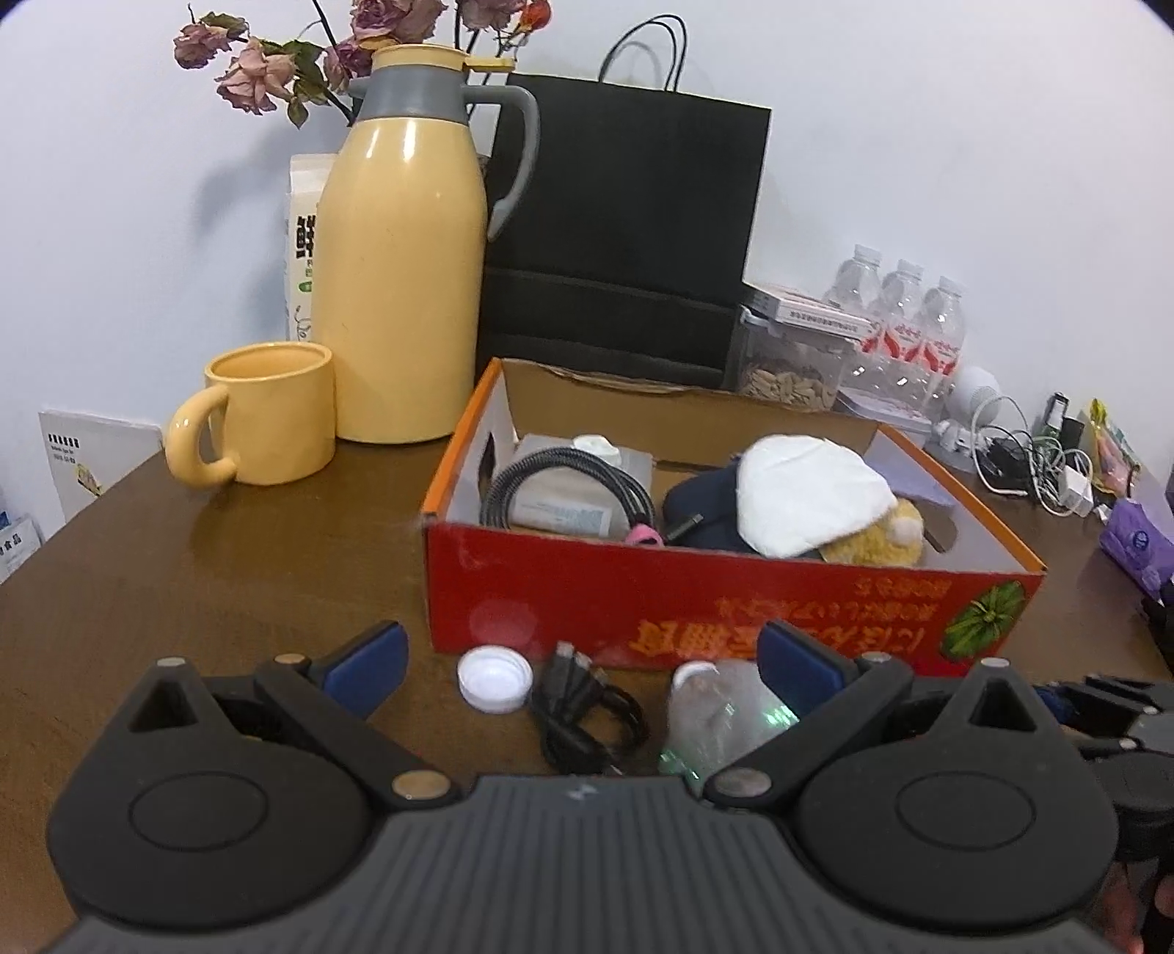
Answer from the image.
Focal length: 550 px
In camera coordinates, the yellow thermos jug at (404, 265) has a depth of 14 in.
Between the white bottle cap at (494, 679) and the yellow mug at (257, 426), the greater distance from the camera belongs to the yellow mug.
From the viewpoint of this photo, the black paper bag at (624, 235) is 18 in away.
